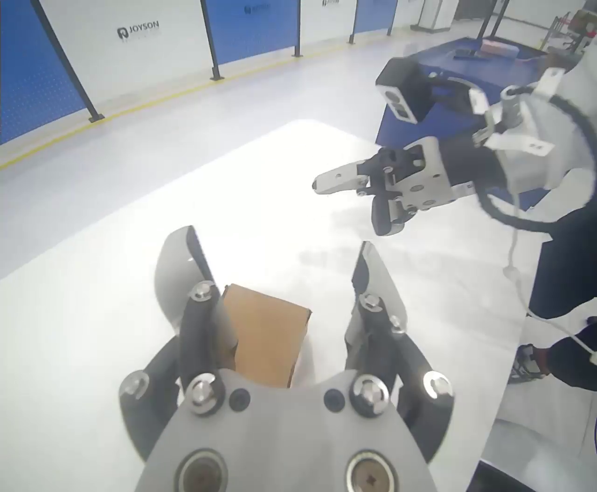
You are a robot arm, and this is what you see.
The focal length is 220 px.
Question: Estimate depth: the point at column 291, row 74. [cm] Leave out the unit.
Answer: 291.4

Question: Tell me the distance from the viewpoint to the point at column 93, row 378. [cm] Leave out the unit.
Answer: 24.1

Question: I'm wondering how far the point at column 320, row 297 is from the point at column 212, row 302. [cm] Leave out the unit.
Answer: 22.8

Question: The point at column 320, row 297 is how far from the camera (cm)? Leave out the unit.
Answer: 29.9

